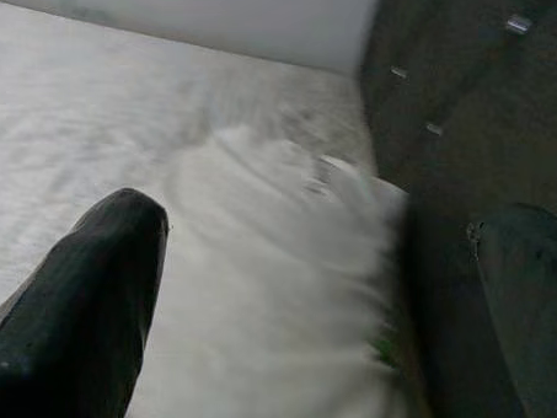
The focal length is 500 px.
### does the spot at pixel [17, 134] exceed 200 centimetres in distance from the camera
no

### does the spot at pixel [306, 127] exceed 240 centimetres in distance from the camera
no

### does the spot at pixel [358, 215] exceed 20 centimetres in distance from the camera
yes

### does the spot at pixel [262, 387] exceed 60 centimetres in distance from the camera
no

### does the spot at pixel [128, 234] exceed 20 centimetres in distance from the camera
no

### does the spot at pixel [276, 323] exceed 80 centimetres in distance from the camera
no

